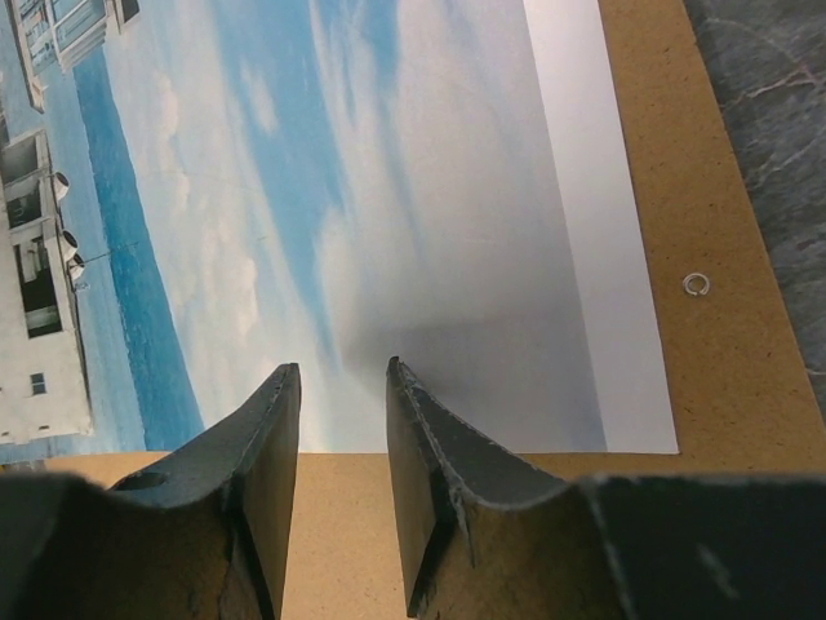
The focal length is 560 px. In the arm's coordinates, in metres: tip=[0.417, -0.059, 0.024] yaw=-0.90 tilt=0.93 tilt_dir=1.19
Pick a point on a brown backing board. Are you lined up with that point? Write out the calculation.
Brown backing board: at (747, 420)
Going straight down, the gripper lands at: (366, 366)
Offset right in the picture ≈ 0.089 m
Offset up in the picture ≈ 0.000 m
Picture right, in the arm's axes = (cos(yaw), sin(yaw)) = (cos(-0.90), sin(-0.90)) = (0.622, -0.783)
Picture up, in the arm's axes = (-sin(yaw), cos(yaw)) = (0.783, 0.622)
Move = offset right × picture right + offset up × picture up = 0.089 × (0.622, -0.783) + 0.000 × (0.783, 0.622) = (0.055, -0.070) m
New position = tip + move = (0.417, -0.059) + (0.055, -0.070) = (0.472, -0.129) m
Length of the move = √(0.055² + (-0.070)²) = 0.089 m
Lined up (within 0.02 m)? 0.089 ≥ 0.02, so no
